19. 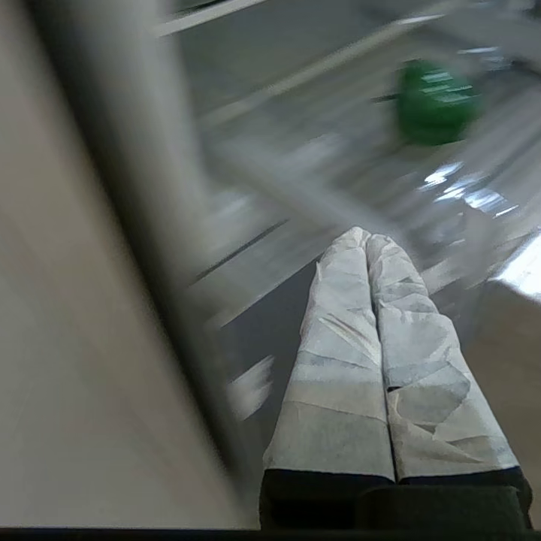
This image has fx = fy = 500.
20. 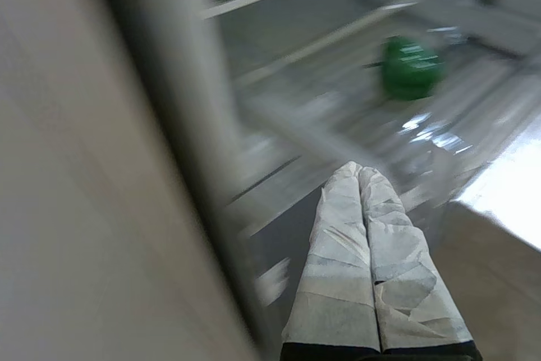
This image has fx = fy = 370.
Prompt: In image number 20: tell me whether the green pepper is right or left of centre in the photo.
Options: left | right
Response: right

